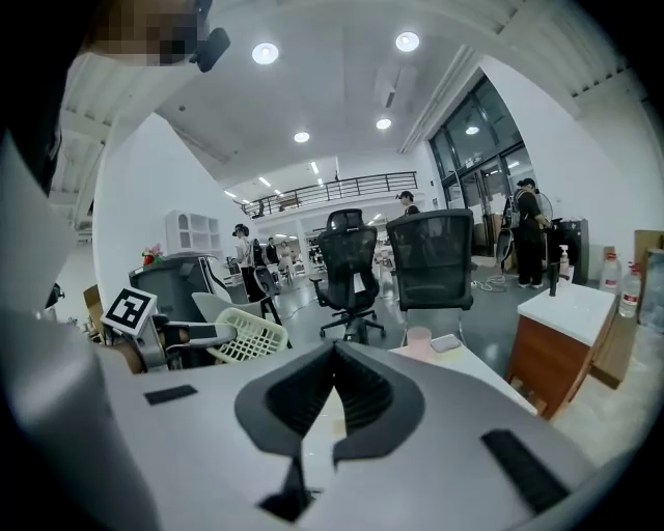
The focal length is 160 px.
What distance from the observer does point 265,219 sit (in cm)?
589.1

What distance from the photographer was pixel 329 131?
15.804 ft

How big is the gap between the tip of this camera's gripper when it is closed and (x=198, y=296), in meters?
0.991

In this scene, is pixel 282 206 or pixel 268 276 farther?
pixel 282 206

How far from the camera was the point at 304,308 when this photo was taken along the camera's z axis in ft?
8.325

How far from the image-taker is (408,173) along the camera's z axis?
5.326 metres

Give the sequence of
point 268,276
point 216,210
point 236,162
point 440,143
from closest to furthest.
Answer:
point 268,276 → point 216,210 → point 440,143 → point 236,162

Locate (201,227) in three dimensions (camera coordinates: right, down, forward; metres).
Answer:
(-2.327, -0.640, 2.190)

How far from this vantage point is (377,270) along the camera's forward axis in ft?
7.758

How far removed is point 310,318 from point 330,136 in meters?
6.428

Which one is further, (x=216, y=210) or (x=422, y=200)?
(x=422, y=200)

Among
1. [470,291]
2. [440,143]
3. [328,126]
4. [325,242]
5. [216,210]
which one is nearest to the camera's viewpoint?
[470,291]

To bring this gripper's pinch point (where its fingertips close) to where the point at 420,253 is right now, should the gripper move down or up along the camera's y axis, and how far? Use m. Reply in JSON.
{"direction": "up", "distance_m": 0.118}

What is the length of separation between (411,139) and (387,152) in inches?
45.66

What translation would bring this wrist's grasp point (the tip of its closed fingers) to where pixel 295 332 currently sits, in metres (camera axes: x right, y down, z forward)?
(-0.474, 0.763, 1.640)

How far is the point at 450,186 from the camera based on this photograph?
4.206 metres

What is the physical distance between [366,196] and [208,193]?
5.057 metres

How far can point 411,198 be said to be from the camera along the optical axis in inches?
92.92

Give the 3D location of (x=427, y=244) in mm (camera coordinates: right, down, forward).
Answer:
(535, -116, 821)

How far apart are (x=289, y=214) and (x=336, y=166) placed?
284.5 cm

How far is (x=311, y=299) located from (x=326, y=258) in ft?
6.428

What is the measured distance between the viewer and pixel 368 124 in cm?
459.1

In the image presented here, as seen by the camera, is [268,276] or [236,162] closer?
[268,276]

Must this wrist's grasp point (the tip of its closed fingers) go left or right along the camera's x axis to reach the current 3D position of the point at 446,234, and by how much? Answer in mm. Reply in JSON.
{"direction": "right", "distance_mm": 617}

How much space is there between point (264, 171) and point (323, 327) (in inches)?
272.56

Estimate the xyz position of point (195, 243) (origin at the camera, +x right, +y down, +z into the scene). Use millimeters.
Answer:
(-2262, -343, 2013)

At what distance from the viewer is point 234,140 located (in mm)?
4270
